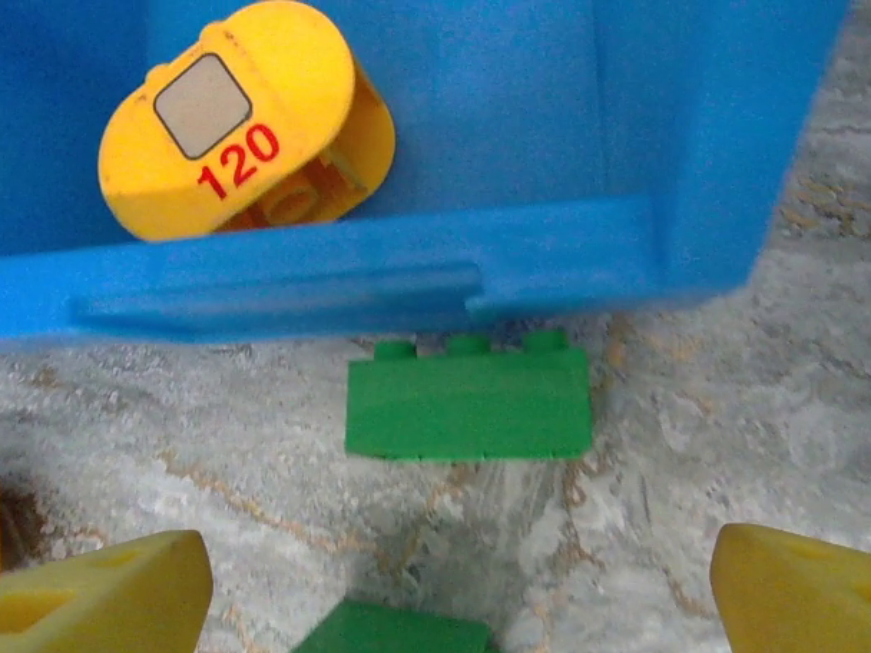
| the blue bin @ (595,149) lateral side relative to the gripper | right |
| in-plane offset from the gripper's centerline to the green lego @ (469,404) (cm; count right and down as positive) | 0.2, -1.6 |
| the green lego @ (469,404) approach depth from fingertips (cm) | 2.3 |
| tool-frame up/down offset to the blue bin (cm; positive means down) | -5.7 |
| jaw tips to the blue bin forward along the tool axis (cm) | 7.4 |
